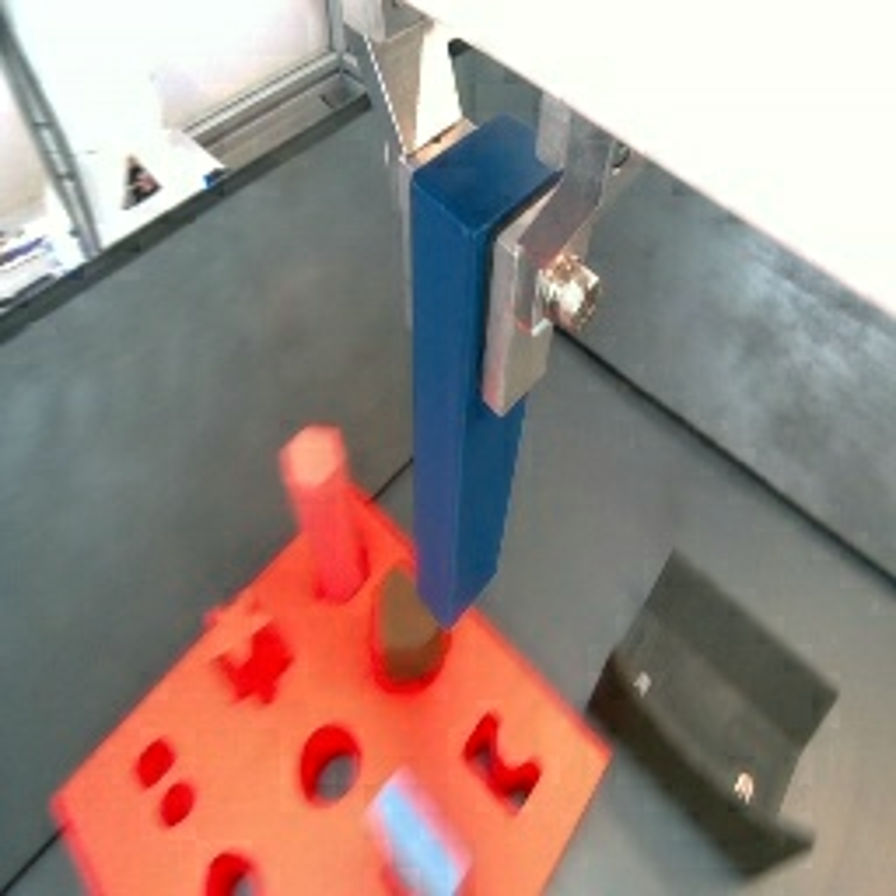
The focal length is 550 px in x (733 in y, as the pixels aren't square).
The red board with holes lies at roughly 32 cm from the camera.
